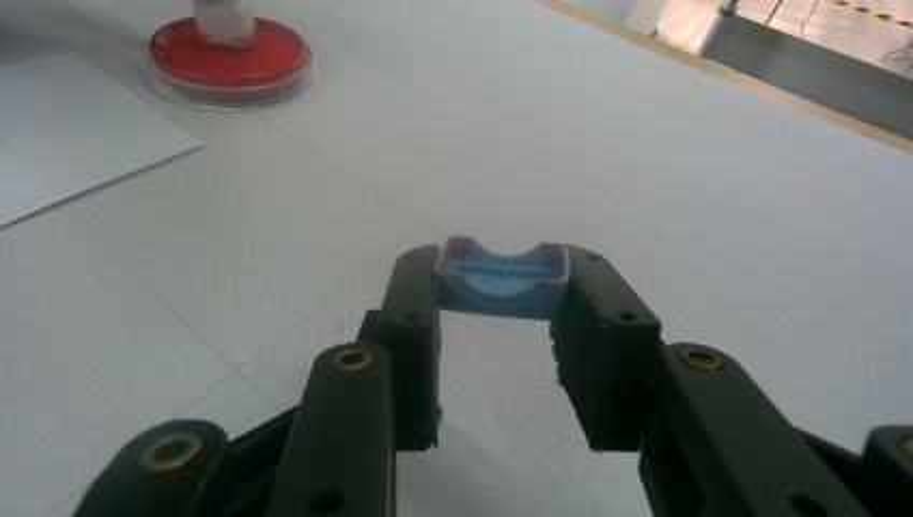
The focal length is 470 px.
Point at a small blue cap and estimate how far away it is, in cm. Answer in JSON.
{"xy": [500, 278], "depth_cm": 8.8}
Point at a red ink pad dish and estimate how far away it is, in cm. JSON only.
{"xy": [231, 57], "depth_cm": 23.5}
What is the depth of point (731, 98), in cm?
34.5
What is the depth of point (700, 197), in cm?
24.7
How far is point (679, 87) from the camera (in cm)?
34.3
